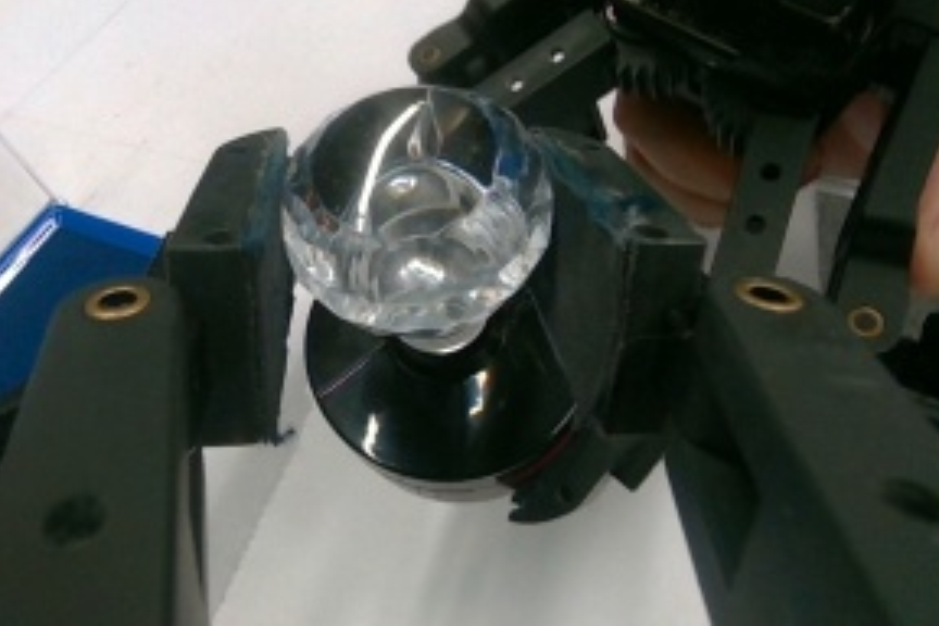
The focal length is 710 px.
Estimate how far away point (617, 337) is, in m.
0.08
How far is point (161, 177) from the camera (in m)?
0.29
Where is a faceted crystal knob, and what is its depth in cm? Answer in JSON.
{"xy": [415, 207], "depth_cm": 9.1}
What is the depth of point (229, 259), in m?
0.08
